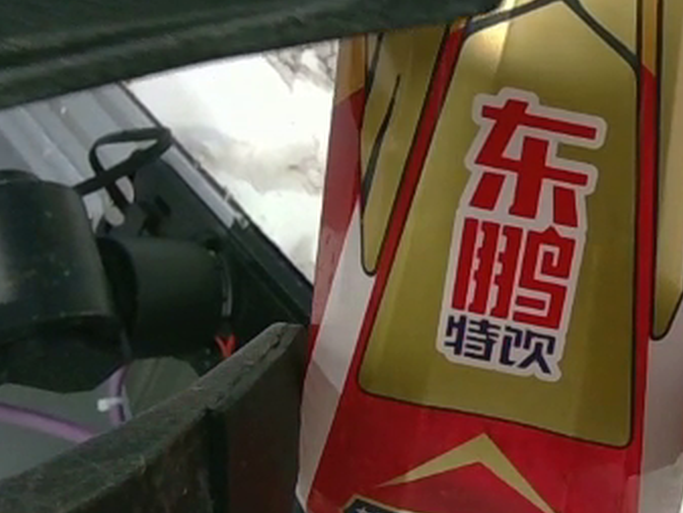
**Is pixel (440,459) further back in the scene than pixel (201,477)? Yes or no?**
Yes

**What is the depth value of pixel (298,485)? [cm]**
Around 13.7 cm.

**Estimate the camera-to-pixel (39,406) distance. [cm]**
Around 62.2 cm.

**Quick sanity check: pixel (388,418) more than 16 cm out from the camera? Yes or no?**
No

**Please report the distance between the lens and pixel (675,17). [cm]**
It's about 9.3 cm away.

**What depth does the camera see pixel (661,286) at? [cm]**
The depth is 10.7 cm.

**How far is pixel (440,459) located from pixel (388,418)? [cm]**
I'd say 0.9 cm.

